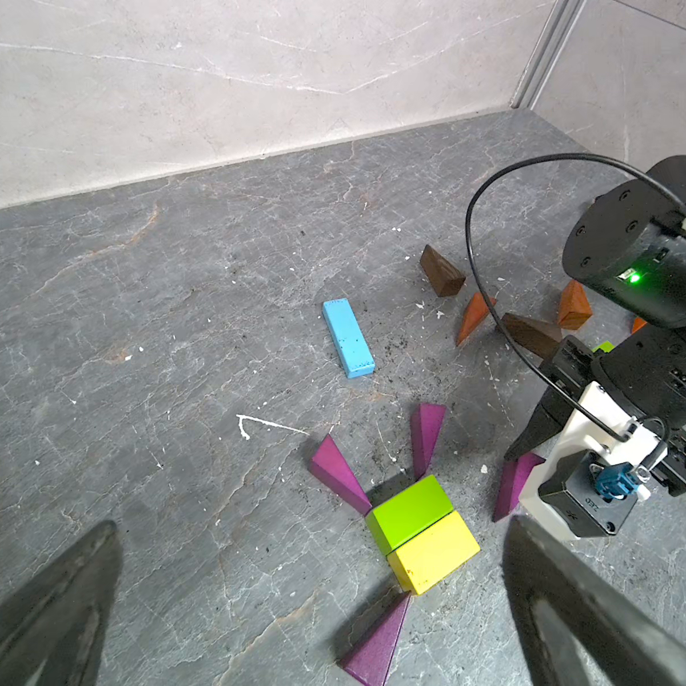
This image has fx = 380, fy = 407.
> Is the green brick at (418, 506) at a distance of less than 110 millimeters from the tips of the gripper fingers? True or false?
False
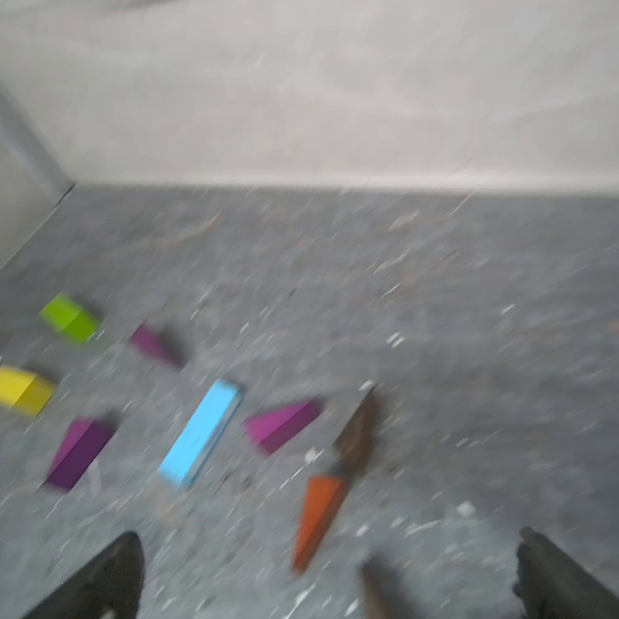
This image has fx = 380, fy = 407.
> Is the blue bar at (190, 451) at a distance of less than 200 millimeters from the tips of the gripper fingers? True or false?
False
